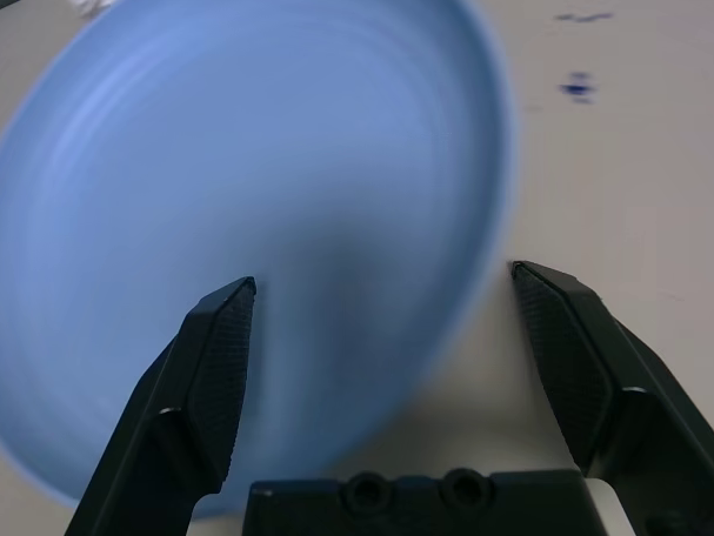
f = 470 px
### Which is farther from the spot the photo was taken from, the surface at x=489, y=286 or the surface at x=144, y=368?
The surface at x=144, y=368.

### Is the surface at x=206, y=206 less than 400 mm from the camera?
Yes.

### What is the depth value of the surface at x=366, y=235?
Around 140 mm.

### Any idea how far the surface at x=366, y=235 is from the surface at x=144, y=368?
Around 82 mm.

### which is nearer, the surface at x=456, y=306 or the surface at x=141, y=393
The surface at x=141, y=393.

